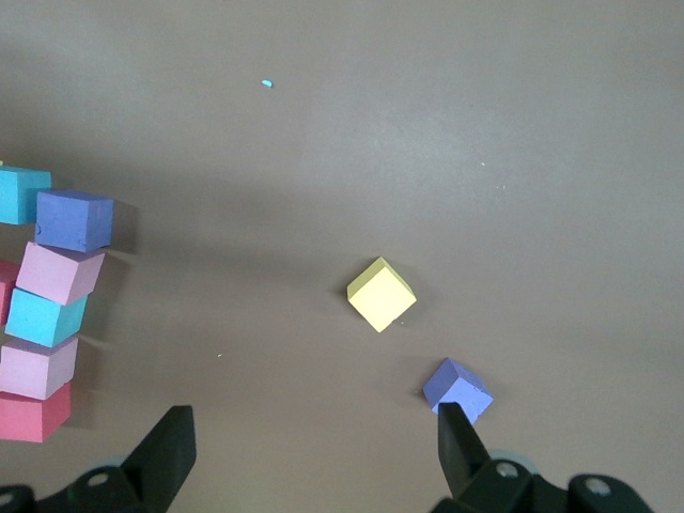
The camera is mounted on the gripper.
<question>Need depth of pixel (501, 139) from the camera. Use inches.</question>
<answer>around 21 in</answer>
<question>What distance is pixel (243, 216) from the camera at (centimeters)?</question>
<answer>around 54 cm</answer>
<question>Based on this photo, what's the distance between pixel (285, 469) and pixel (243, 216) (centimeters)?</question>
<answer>around 39 cm</answer>
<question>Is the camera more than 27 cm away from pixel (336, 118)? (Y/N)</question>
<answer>Y</answer>
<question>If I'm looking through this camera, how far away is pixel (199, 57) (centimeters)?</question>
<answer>around 50 cm</answer>
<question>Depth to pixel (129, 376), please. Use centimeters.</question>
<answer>around 59 cm</answer>
